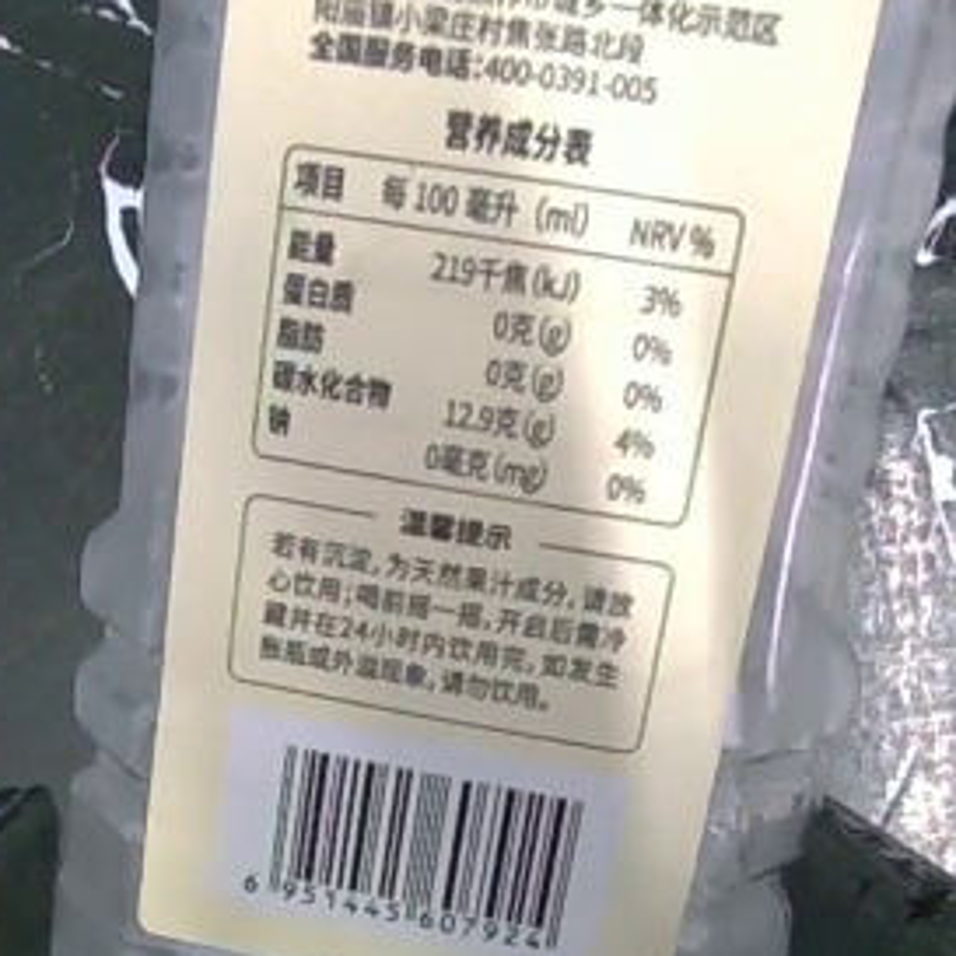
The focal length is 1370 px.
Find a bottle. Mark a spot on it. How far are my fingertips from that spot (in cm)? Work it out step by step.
Where the fingertips would meet: pixel (414, 827), depth ≈ 14.9 cm
Bottle: pixel (485, 278), depth ≈ 11.6 cm
Forward = object depth - fingertip depth = 11.6 - 14.9 = -3.3 cm
Right of the fingertips ≈ 0.6 cm
Down from the fingertips ≈ -5.1 cm
Distance = √(forward² + right² + down²) = √((-3.3)² + 0.6² + (-5.1)²) = 6.1 cm
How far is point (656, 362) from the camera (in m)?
0.116
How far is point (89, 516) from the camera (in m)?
0.206
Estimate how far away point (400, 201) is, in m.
0.115
